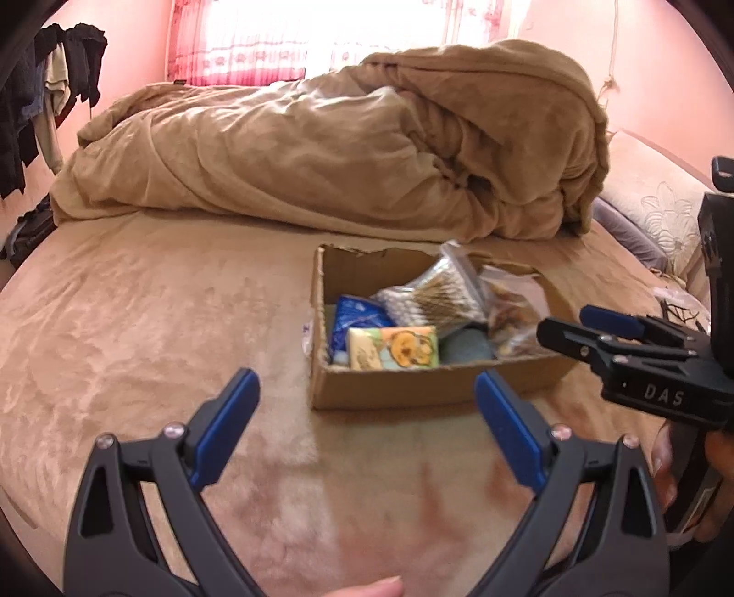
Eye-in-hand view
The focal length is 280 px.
farther item, pixel 492,422 vs pixel 492,231 = pixel 492,231
depth to pixel 401,152 (cm) = 36
depth order pixel 192,109 vs pixel 152,298 - farther = pixel 192,109
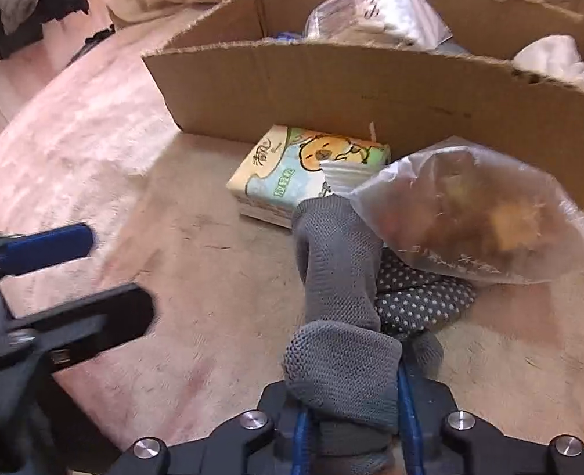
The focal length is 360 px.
farther item, pixel 449,217 vs pixel 133,227 = pixel 133,227
depth to pixel 277,169 (cm) = 16
depth order pixel 350,370 vs pixel 460,136 - farther = pixel 460,136
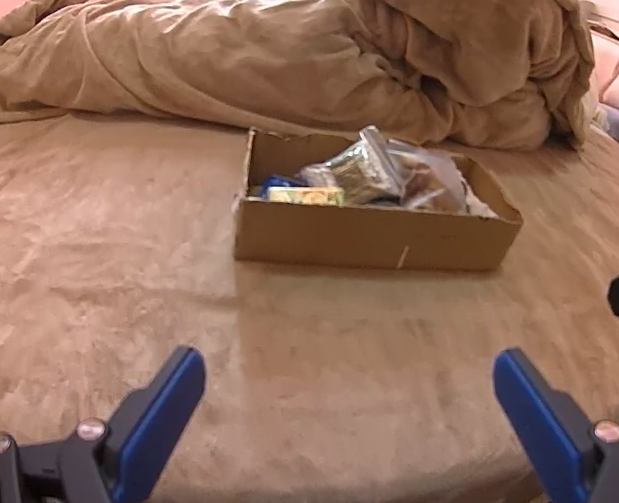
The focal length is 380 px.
farther item, pixel 397,38 vs pixel 32,261 = pixel 397,38
depth to pixel 71,237 (cm) = 31
depth order pixel 318,408 vs pixel 137,158 - farther = pixel 137,158
